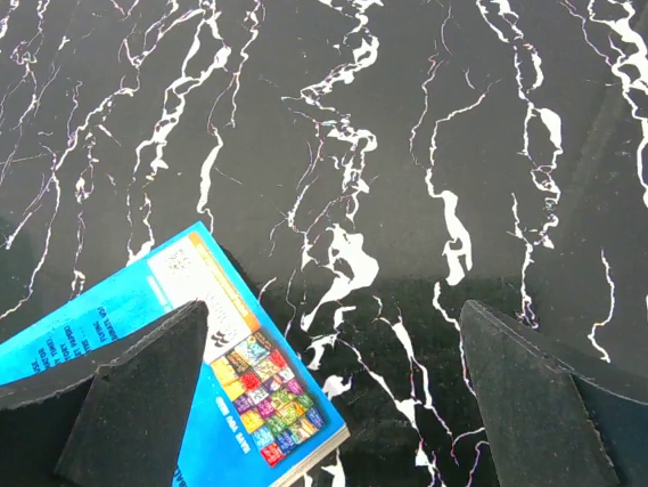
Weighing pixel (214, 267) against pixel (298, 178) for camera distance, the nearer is pixel (214, 267).
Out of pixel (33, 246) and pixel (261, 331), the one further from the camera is pixel (33, 246).
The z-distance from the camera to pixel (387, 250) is 22.4 cm.
